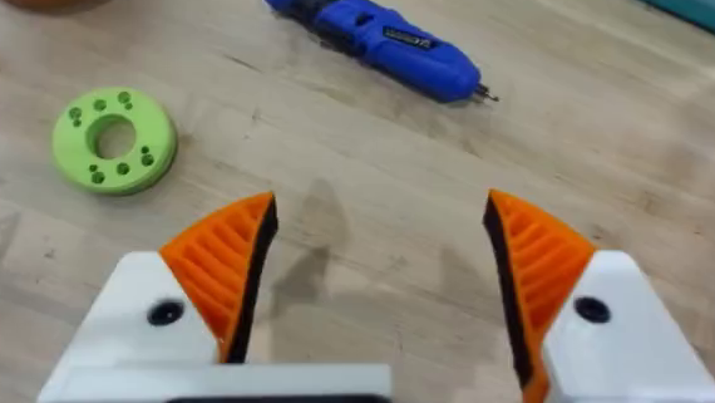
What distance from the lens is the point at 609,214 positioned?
30.5 centimetres

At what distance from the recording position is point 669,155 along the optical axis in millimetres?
318

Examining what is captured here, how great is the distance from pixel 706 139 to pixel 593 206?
107 mm

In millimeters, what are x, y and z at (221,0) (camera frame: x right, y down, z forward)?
(-88, -130, 296)

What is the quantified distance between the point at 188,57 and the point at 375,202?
0.487 feet

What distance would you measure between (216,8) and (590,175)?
27.1 cm

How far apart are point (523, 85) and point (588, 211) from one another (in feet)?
0.314

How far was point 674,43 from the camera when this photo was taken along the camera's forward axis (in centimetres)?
33.4

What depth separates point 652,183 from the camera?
313mm

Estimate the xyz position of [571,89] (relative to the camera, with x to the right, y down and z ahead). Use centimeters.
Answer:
(15.0, -7.9, 31.7)

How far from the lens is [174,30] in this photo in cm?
28.9

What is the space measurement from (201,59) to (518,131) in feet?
0.695

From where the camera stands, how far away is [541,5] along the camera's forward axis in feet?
1.066

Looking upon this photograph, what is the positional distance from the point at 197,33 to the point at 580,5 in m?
0.270

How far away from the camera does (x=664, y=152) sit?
31.8 centimetres

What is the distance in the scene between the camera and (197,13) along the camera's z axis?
293mm

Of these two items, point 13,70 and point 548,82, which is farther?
point 548,82

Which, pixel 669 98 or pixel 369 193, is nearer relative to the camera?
pixel 369 193

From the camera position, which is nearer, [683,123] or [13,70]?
[13,70]

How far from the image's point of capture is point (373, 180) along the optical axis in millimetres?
289

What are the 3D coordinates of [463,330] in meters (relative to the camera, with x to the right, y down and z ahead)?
(0.065, 0.079, 0.282)
